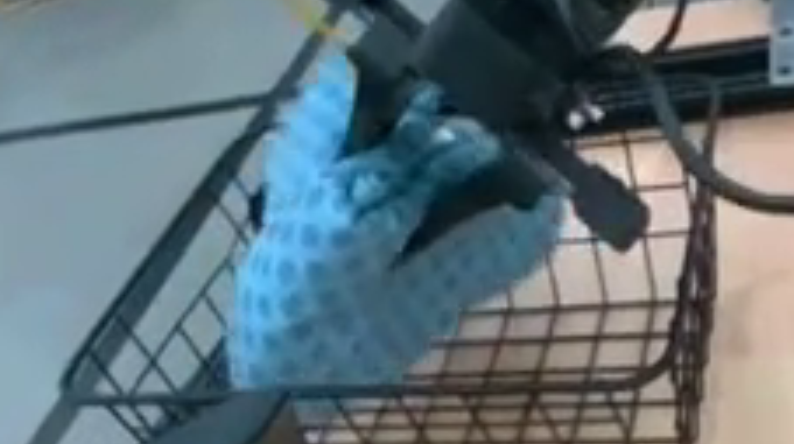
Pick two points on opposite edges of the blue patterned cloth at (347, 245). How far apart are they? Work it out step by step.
True span ≈ 10.9 cm
Opposite edges: (264, 179), (453, 330)
Apparent span = sqrt((453 - 264)^2 + (330 - 179)^2) = 242 px
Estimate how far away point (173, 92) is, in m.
3.042
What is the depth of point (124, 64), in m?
3.291
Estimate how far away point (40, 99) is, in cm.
325.0
